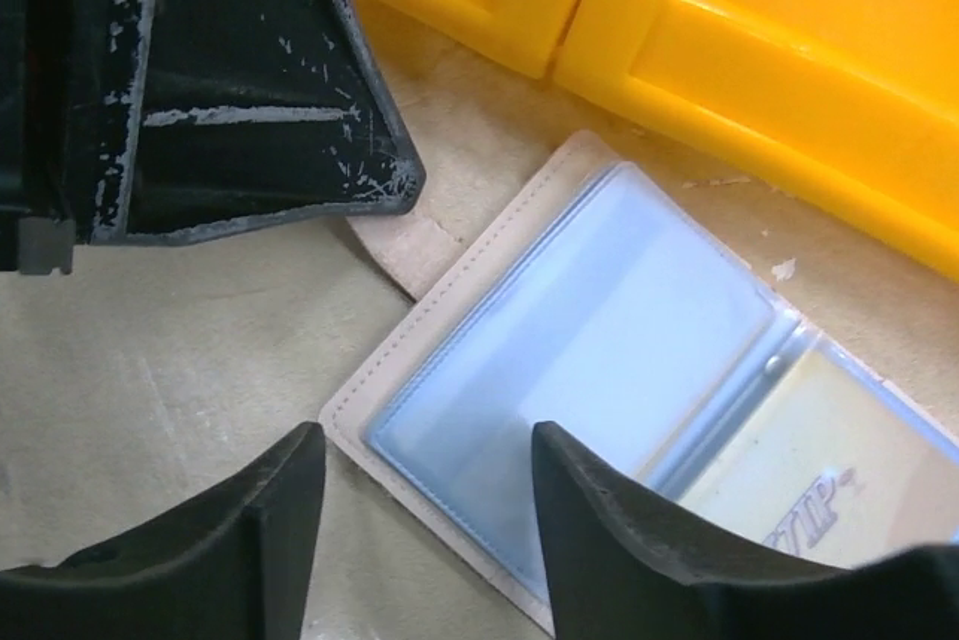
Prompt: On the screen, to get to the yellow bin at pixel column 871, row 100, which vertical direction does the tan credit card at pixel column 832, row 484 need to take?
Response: up

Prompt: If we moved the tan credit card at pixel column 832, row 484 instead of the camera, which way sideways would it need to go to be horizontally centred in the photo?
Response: left

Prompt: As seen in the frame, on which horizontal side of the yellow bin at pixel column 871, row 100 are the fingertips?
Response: left

